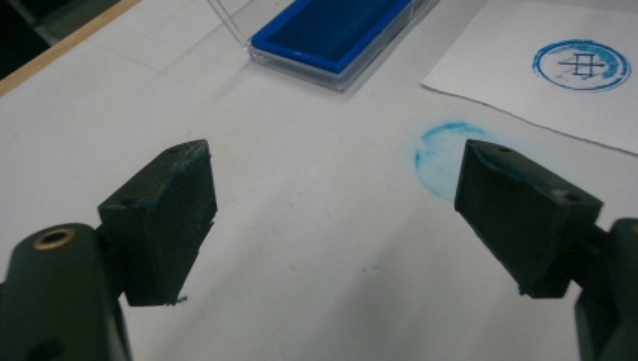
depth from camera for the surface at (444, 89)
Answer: That's 188 millimeters.
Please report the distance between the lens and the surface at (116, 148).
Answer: It's about 226 millimeters away.
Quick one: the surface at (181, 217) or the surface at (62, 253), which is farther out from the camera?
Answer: The surface at (181, 217), I'd say.
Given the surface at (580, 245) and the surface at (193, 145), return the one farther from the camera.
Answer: I'd go with the surface at (193, 145).
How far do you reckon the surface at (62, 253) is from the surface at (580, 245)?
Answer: The distance is about 105 millimeters.
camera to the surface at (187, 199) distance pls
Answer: Roughly 86 millimeters.
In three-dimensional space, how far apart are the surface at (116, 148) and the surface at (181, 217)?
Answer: Close to 182 millimeters.
